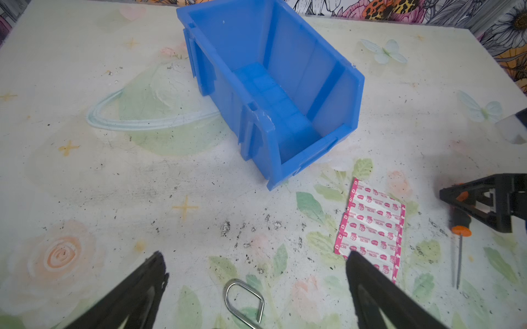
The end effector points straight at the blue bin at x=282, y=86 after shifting 0.053 meters to the right and 0.045 meters up.
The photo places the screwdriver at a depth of 0.272 meters.
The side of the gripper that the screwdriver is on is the right.
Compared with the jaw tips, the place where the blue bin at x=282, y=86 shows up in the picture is higher.
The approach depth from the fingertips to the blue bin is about 0.311 meters.
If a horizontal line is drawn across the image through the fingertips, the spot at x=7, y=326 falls below it.
